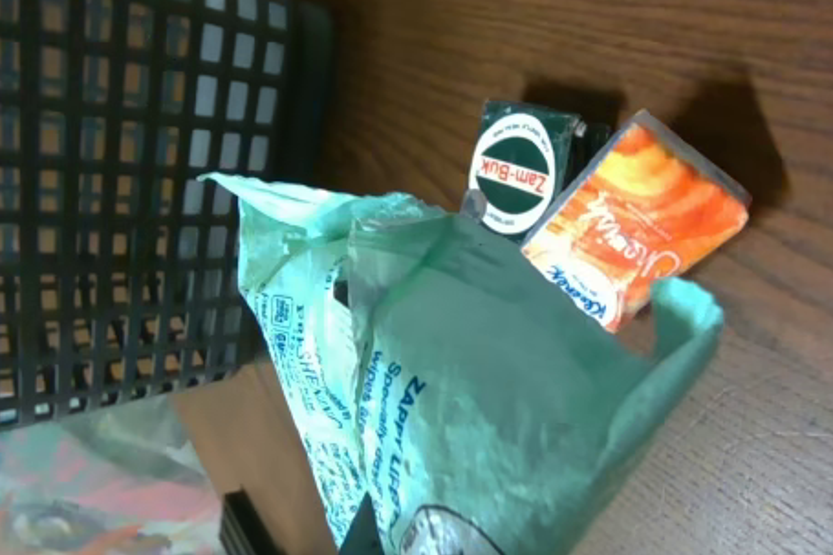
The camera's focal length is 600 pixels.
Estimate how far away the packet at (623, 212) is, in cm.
21.7
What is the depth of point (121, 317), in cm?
43.7
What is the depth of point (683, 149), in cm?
20.7
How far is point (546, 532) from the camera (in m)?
0.061
